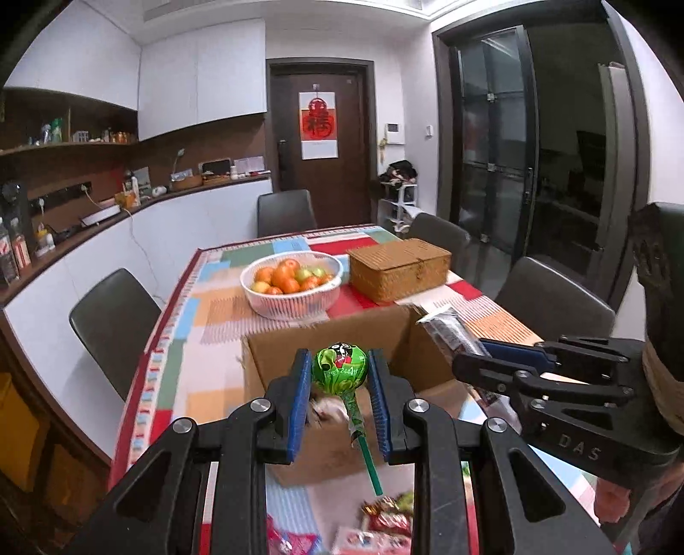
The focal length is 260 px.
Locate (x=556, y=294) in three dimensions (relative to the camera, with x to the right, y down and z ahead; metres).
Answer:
(0.573, 0.011, 0.520)

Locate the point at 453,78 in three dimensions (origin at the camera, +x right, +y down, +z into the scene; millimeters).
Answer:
(853, -1579, 1339)

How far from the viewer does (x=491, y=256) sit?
1.604 meters

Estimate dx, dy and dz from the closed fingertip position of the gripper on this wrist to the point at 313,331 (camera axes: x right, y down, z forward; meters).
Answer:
(-0.032, 0.016, 0.192)

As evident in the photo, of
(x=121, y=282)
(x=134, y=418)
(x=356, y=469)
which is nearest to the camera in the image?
(x=356, y=469)

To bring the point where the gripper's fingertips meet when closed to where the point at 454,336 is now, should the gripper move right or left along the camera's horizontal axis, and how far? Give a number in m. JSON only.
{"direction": "right", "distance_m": 0.069}

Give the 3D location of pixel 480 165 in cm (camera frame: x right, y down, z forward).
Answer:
(97.5, -86.7, 148.0)

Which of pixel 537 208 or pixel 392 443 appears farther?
pixel 537 208

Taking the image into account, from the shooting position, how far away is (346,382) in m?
0.111

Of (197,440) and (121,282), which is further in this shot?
(121,282)

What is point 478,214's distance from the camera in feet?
5.405

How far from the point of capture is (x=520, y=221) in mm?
1252

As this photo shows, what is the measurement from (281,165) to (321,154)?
0.383 metres

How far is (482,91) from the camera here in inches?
46.45

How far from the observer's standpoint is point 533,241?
1.236 metres

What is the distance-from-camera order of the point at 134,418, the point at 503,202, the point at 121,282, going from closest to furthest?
the point at 134,418
the point at 121,282
the point at 503,202

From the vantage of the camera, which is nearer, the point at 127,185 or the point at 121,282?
the point at 121,282

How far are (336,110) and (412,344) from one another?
95.33 inches

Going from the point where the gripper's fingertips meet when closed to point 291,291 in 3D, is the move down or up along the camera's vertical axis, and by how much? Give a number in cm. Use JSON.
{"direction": "up", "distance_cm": 3.2}

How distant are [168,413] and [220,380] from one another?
4.68 inches

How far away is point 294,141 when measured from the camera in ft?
6.827

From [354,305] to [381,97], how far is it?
7.351 ft

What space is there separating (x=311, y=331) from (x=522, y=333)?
1.573 ft

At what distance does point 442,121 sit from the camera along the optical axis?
1.543 meters

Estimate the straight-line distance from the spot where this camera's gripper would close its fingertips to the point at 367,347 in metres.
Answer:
0.238

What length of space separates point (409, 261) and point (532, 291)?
37.3 centimetres

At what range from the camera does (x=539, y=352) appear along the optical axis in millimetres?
122
